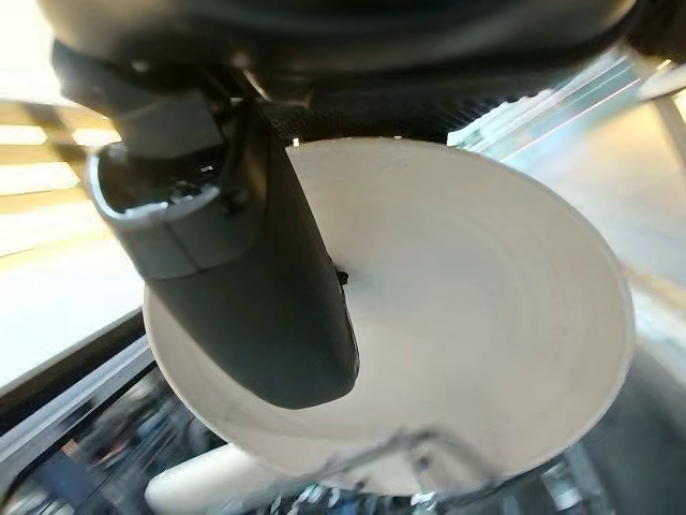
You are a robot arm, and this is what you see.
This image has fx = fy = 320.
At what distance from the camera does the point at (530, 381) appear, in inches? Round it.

6 in, roughly.

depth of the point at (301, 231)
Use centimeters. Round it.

The depth is 6 cm.

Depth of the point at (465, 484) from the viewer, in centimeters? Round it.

The camera is 16 cm from the point at (465, 484).

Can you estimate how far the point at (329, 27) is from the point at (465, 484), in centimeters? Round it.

Approximately 19 cm.

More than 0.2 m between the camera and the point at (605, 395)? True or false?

False

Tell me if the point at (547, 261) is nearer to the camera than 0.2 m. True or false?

True

